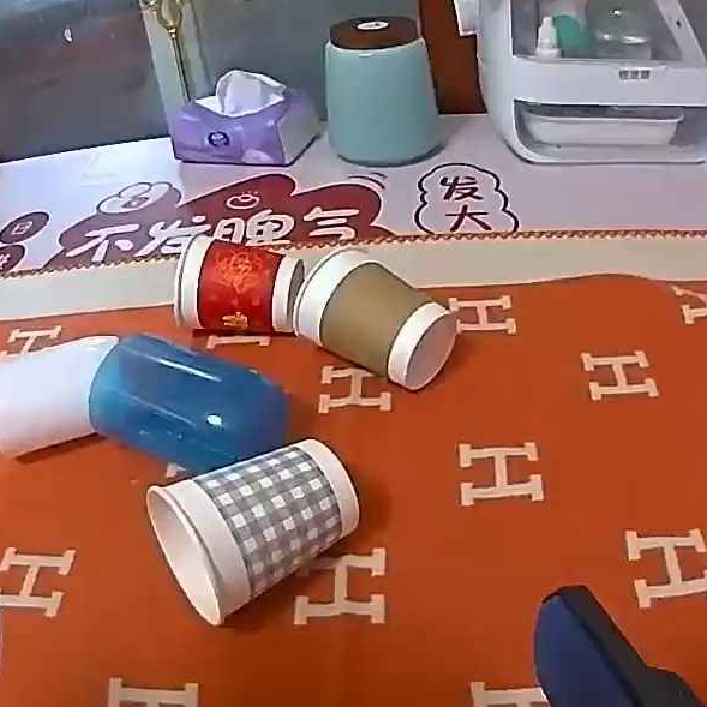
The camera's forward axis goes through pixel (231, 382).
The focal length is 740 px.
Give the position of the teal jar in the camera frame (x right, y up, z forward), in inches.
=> (4.5, 10.9, 26.4)
